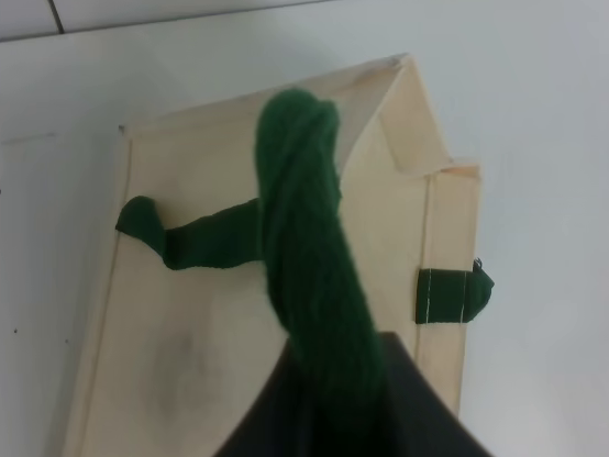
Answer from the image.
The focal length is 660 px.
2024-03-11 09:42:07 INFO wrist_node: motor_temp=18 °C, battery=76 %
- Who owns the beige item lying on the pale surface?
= The photo can't tell us who owns it.
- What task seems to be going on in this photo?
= A gripper seems to be handling a piece of beige cloth with dark green straps on a pale surface.
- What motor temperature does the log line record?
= The log line records a motor temperature of 18 °C.
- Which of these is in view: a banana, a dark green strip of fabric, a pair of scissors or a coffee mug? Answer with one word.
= Fabric
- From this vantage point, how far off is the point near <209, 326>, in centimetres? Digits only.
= 39.8
